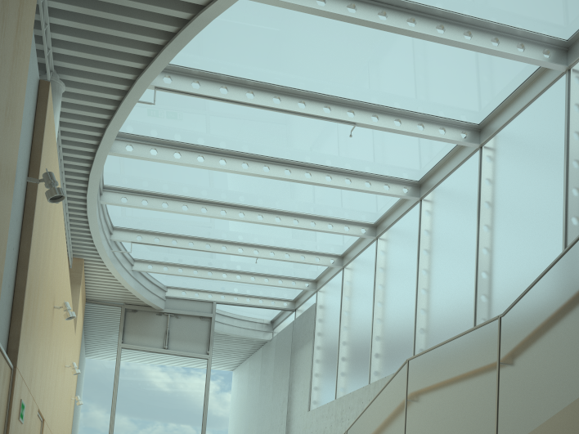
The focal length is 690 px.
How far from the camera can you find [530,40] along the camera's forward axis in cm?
770

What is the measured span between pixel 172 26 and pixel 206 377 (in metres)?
10.2

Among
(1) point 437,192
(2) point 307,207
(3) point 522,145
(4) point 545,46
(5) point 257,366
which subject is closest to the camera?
(4) point 545,46

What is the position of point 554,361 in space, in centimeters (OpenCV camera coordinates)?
(162, 84, 411)

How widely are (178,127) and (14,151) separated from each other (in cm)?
556

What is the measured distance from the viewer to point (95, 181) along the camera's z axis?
9777mm

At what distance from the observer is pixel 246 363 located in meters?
16.1

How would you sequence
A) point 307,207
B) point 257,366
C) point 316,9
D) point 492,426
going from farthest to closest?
1. point 257,366
2. point 307,207
3. point 316,9
4. point 492,426

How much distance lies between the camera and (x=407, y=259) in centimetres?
1082

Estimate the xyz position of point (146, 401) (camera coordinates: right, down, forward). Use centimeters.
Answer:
(-319, 396, 1514)

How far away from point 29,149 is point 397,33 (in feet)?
12.2

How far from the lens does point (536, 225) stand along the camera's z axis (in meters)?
7.57

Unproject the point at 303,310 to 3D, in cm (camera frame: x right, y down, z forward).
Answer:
(31, 209, 1617)

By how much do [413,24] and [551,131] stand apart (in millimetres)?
1792

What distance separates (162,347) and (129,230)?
3822mm

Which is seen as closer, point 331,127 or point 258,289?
point 331,127

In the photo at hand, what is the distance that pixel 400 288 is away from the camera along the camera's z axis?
10857 millimetres

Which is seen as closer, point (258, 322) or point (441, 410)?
point (441, 410)

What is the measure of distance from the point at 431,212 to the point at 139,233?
5401mm

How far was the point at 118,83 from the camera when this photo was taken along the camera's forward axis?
777cm

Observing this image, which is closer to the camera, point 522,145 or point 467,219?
point 522,145

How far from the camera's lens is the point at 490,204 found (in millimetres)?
8685

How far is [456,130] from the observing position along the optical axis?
926cm
